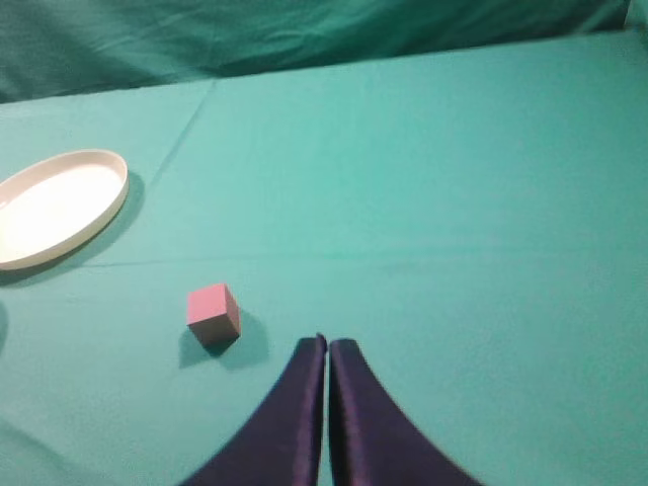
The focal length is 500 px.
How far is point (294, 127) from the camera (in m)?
0.583
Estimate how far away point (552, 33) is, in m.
0.640
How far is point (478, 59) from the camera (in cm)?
60.3
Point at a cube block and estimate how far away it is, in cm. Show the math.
Location: (214, 314)
Opposite edges: (203, 288), (224, 350)
Apparent size = √((224 - 203)² + (350 - 288)²) = 65 px
Physical size ≈ 4.9 cm
Depth = focal length × physical size / apparent size = 500 × 4.9 / 65 = 37.7 cm
